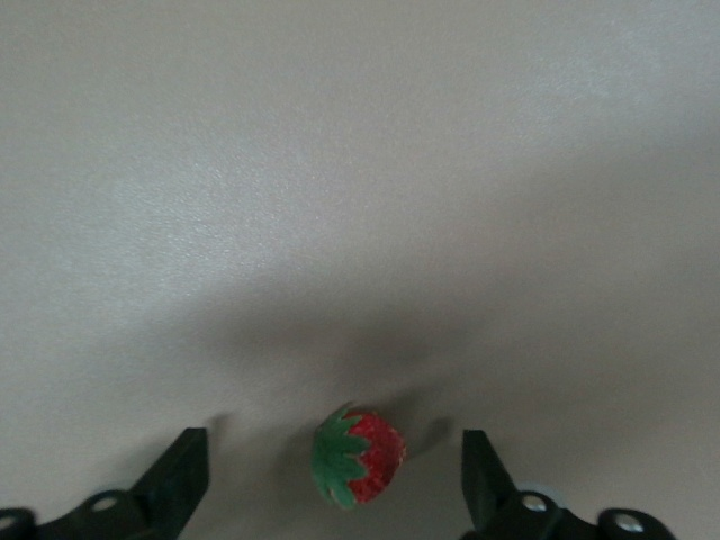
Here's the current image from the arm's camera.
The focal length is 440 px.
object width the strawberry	3 cm.
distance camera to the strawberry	15 cm.
